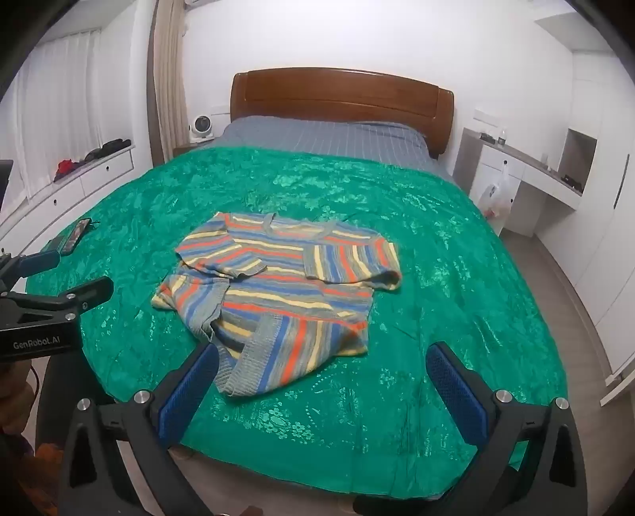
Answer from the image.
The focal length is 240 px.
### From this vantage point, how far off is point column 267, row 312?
12.5 inches

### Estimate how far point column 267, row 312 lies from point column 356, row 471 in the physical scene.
9.0 inches

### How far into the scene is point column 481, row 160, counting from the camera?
48.8 inches

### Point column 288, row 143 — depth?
50.9 inches

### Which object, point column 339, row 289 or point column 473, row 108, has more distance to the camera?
Point column 473, row 108

